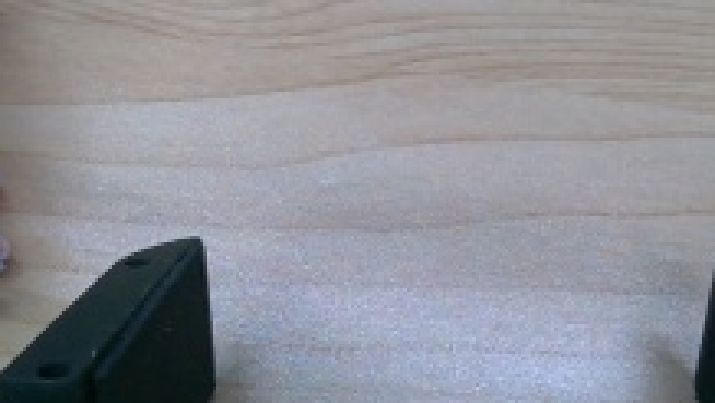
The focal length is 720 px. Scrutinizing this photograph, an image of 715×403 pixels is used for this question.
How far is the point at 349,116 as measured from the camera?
12.8 centimetres

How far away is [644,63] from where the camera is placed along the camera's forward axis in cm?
13.2

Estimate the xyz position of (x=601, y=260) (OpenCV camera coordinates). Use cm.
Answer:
(3.9, 0.9, 11.0)

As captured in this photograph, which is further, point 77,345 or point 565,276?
point 565,276

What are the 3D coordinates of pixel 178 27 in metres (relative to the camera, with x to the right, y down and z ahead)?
(-0.034, -0.033, 0.141)

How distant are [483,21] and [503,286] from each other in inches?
2.23

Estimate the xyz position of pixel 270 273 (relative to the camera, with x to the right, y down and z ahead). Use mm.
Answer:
(-13, 11, 112)

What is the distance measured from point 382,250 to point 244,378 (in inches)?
1.14

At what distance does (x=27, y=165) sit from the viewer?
125 mm

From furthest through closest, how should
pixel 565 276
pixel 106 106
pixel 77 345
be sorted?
pixel 106 106 → pixel 565 276 → pixel 77 345

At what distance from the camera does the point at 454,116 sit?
0.127m

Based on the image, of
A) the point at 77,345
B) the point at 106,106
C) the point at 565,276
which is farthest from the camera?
the point at 106,106

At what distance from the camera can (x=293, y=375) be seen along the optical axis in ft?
0.336

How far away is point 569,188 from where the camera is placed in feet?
0.385

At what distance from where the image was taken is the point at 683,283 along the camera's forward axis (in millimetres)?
107

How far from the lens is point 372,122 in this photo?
0.127m

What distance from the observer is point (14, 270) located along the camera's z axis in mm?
114

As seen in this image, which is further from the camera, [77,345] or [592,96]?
[592,96]

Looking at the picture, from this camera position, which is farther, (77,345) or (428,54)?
(428,54)

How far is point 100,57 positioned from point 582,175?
0.296 ft

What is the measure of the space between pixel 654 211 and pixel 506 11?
5.0 centimetres

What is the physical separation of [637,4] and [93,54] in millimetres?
105
